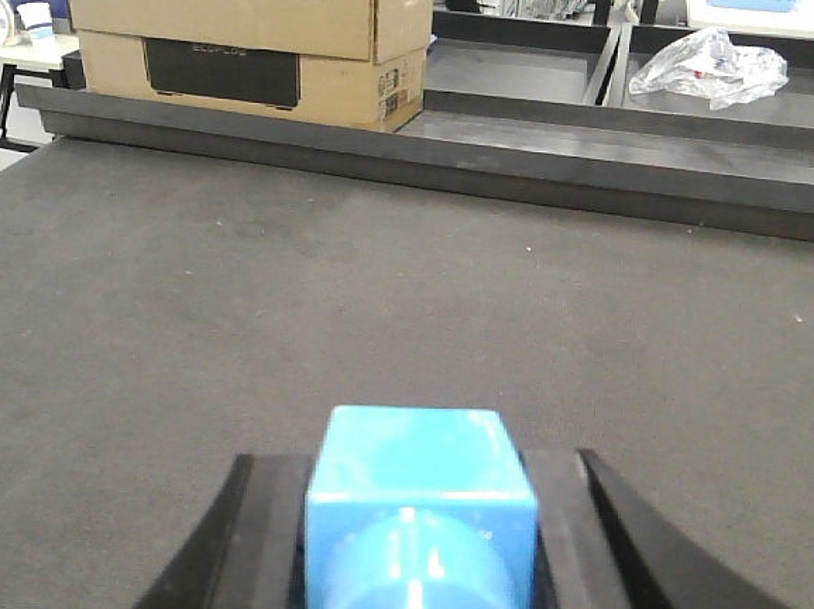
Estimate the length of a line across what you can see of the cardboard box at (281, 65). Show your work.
Physical span ~ 50.0 cm
Edges: (85, 65), (423, 65)
Span in the image = 423 - 85 = 338 px
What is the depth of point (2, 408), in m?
0.637
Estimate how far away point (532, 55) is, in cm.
184.4
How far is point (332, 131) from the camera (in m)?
0.992
